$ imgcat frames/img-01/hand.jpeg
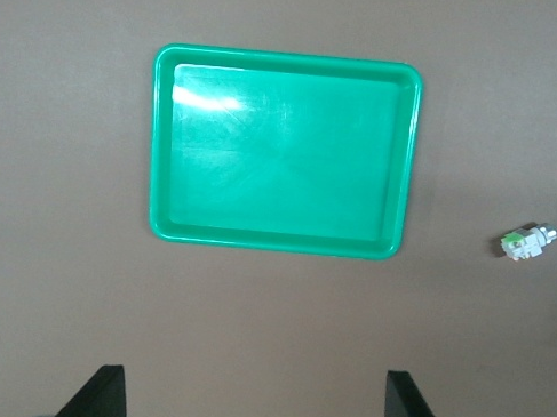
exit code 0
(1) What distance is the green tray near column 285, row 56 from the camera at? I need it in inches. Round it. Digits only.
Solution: 22
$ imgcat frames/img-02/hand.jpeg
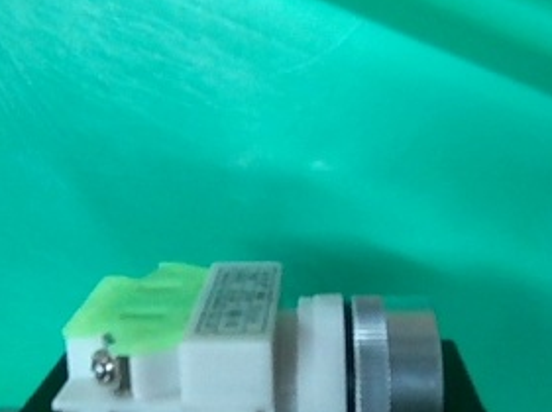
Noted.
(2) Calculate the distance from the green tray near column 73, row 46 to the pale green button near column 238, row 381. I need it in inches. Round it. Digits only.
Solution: 5
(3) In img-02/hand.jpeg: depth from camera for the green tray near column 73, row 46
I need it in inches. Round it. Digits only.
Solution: 8
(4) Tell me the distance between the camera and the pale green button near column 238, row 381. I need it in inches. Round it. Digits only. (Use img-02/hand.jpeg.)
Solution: 5
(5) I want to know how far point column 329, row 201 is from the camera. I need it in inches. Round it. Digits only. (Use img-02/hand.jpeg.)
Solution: 8
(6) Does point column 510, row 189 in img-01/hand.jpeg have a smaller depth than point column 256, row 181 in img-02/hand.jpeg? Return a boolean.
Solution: false
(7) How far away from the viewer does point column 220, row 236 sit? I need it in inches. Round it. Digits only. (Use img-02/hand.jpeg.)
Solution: 8
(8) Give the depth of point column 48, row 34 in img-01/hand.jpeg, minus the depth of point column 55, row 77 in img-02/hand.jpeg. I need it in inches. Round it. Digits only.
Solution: 15
